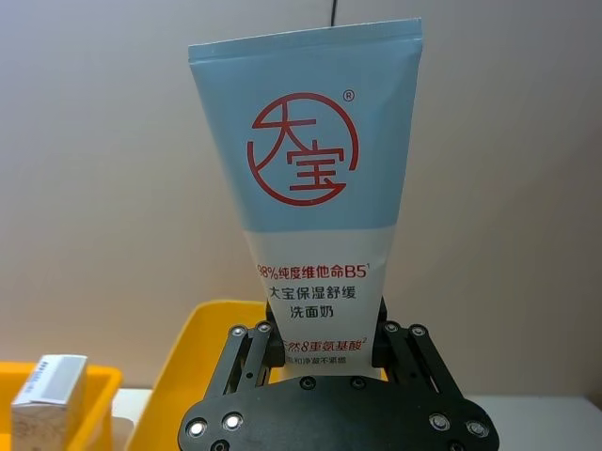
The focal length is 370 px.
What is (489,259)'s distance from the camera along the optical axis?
17.59 inches

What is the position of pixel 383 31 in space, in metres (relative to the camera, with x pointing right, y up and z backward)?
(0.023, 0.056, -0.106)

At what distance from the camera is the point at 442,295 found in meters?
0.453

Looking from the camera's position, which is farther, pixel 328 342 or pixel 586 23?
pixel 586 23

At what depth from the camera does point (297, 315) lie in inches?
5.53

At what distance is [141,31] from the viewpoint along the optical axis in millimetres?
347

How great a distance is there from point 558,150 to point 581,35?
0.120m

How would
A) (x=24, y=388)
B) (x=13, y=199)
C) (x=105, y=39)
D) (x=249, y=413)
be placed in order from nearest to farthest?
(x=249, y=413) < (x=24, y=388) < (x=105, y=39) < (x=13, y=199)

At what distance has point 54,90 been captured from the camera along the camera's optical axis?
350mm

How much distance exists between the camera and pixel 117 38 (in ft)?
1.137

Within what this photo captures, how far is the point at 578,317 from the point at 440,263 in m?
0.215

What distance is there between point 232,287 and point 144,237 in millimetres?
111

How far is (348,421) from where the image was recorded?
0.357ft

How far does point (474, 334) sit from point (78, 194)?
1.612ft

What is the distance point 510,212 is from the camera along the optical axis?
0.434m

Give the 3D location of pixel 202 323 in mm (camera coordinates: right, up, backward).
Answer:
(-111, -109, -409)

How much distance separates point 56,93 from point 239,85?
1.094 feet

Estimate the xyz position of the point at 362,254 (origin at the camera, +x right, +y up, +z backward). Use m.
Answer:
(0.021, -0.010, -0.131)

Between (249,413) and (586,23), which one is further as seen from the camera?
(586,23)

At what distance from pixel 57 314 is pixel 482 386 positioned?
53.5 cm

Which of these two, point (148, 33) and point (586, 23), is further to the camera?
point (586, 23)

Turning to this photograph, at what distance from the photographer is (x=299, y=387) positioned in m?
0.121

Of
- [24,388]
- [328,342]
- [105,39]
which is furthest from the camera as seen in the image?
[105,39]
